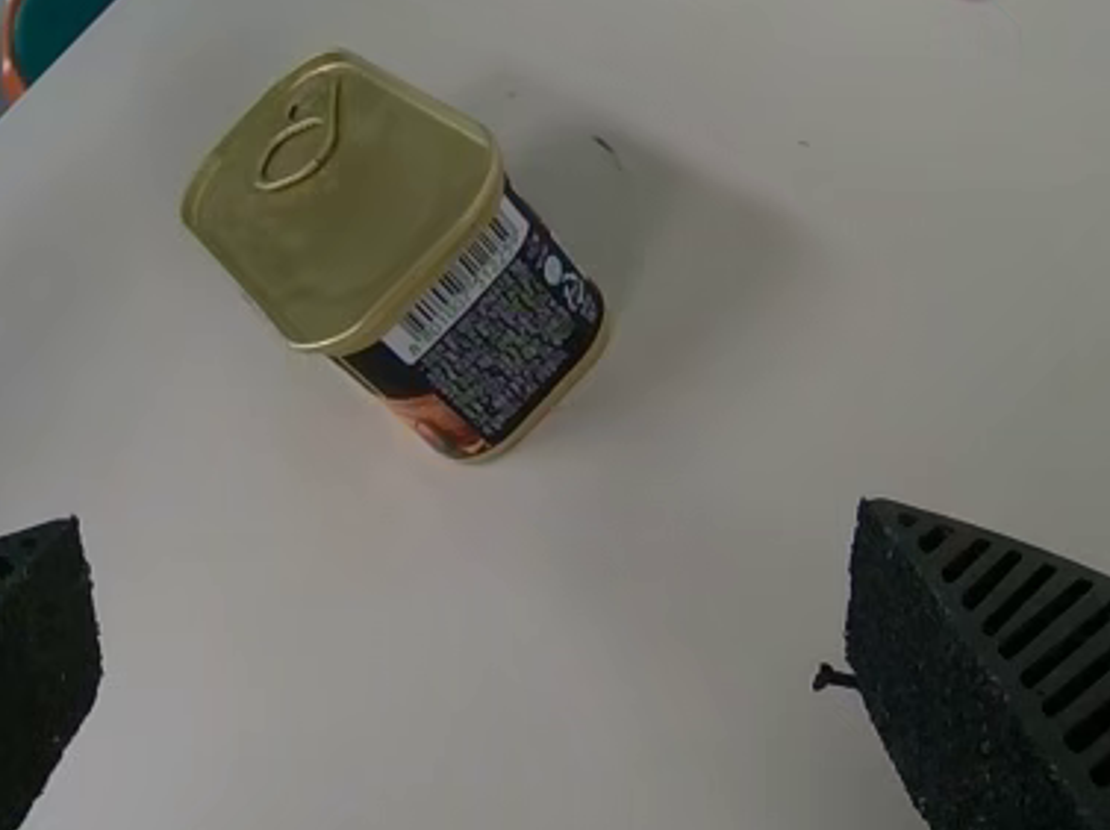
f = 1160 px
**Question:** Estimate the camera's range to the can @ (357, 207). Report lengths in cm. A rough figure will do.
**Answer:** 24

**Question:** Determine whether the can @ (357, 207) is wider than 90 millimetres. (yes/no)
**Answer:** No

